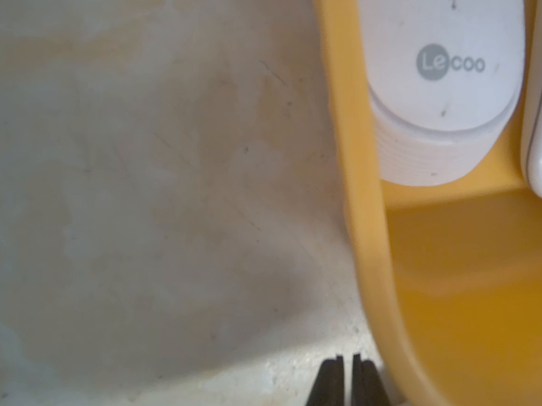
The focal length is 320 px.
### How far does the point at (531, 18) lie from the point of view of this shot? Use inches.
4 inches.

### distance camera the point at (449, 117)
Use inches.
3 inches.

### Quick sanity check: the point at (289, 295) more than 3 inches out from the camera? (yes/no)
Yes.

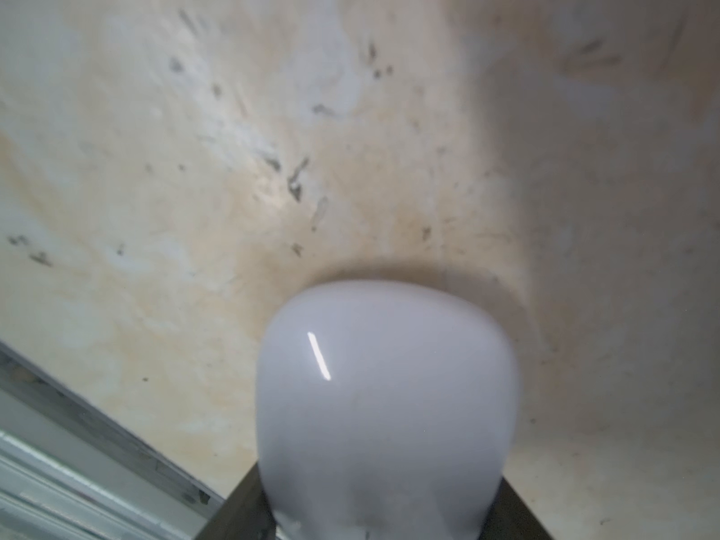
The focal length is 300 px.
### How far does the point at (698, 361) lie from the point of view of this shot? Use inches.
3 inches.

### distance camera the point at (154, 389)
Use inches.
3 inches.

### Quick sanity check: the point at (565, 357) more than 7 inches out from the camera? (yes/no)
No.

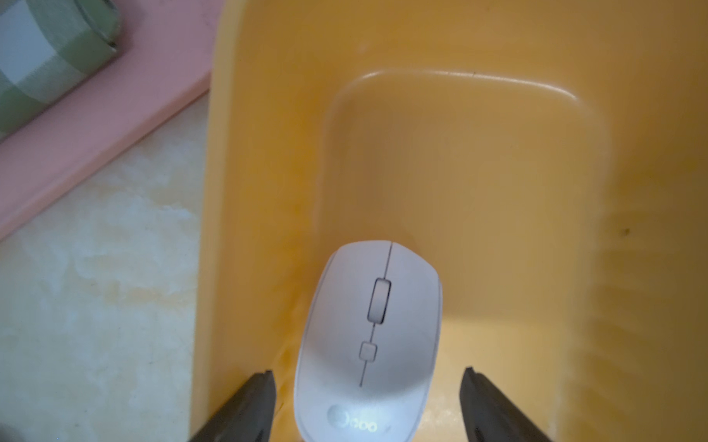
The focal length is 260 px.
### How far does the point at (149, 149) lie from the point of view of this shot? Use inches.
5 inches.

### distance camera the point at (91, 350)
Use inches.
5 inches.

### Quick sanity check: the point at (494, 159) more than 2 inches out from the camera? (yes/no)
Yes.

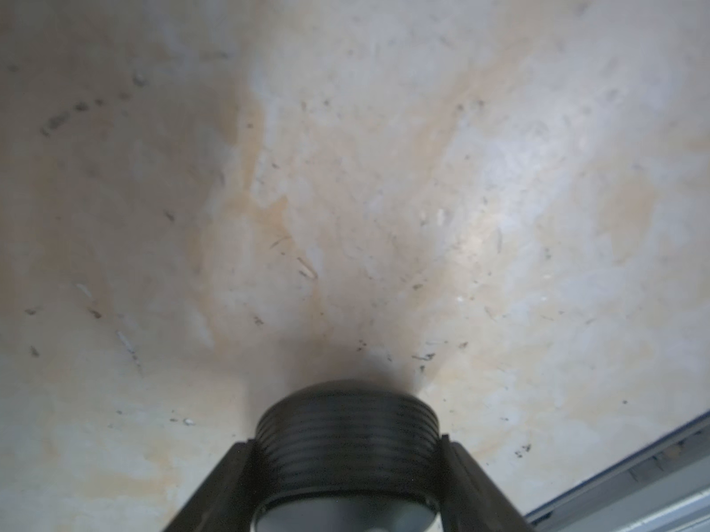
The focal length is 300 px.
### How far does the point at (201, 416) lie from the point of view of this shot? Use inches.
5 inches.

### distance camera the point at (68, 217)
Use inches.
3 inches.

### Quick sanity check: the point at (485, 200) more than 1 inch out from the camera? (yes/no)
Yes.

